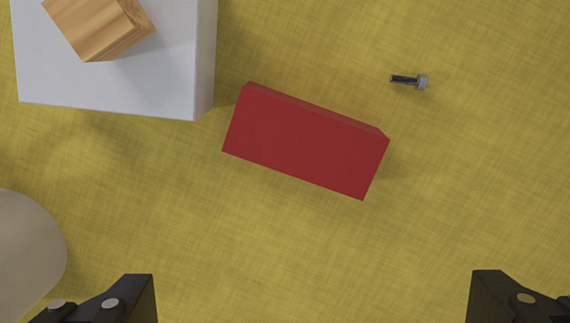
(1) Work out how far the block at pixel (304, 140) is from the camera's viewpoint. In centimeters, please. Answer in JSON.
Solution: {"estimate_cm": 21.4}
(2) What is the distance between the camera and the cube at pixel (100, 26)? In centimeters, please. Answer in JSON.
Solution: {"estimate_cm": 16.2}
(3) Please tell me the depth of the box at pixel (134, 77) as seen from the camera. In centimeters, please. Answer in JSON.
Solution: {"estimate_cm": 19.5}
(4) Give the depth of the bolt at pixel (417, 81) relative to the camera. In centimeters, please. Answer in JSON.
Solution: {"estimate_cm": 22.9}
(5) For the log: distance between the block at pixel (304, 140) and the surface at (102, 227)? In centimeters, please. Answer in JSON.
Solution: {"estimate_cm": 16.0}
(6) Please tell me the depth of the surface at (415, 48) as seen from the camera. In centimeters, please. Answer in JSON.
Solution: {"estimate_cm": 23.0}
